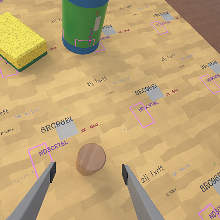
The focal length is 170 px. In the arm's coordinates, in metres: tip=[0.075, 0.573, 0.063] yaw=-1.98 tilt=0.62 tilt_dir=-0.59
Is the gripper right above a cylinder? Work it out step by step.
Cylinder: pixel (90, 159)
Where the gripper would land if it went straight down: (80, 177)
Gap right in the image ~ 0.006 m
Gap up in the image ~ 0.014 m
Image right, in the arm's axes = (cos(yaw), sin(yaw)) = (cos(-1.98), sin(-1.98)) = (-0.398, -0.917)
Image up, in the arm's axes = (-sin(yaw), cos(yaw)) = (0.917, -0.398)
Move = gap right * image right + gap up * image up = 0.006 * (-0.398, -0.917) + 0.014 * (0.917, -0.398) = (0.010, -0.011) m
Target = tip + move = (0.075, 0.573) + (0.010, -0.011) = (0.085, 0.562) m
Length of the move = sqrt(0.010**2 + (-0.011)**2) = 0.015 m
Lined up (within 0.02 m)? 0.015 < 0.02, so yes
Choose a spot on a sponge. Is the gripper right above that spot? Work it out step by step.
Sponge: pixel (13, 41)
Where the gripper would land if it went straight down: (80, 177)
Gap right in the image ~ -0.109 m
Gap up in the image ~ 0.177 m
Image right, in the arm's axes = (cos(yaw), sin(yaw)) = (cos(-1.98), sin(-1.98)) = (-0.398, -0.917)
Image up, in the arm's axes = (-sin(yaw), cos(yaw)) = (0.917, -0.398)
Move = gap right * image right + gap up * image up = -0.109 * (-0.398, -0.917) + 0.177 * (0.917, -0.398) = (0.206, 0.030) m
Target = tip + move = (0.075, 0.573) + (0.206, 0.030) = (0.281, 0.603) m
Length of the move = sqrt(0.206**2 + 0.030**2) = 0.208 m
Lined up (within 0.02 m)? 0.208 >= 0.02, so no
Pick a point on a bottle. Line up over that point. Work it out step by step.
Bottle: pixel (82, 24)
Where the gripper would land if it went straight down: (80, 177)
Gap right in the image ~ -0.012 m
Gap up in the image ~ 0.195 m
Image right, in the arm's axes = (cos(yaw), sin(yaw)) = (cos(-1.98), sin(-1.98)) = (-0.398, -0.917)
Image up, in the arm's axes = (-sin(yaw), cos(yaw)) = (0.917, -0.398)
Move = gap right * image right + gap up * image up = -0.012 * (-0.398, -0.917) + 0.195 * (0.917, -0.398) = (0.184, -0.067) m
Target = tip + move = (0.075, 0.573) + (0.184, -0.067) = (0.259, 0.506) m
Length of the move = sqrt(0.184**2 + (-0.067)**2) = 0.196 m
Lined up already (within 0.02 m)? 0.196 >= 0.02, so no
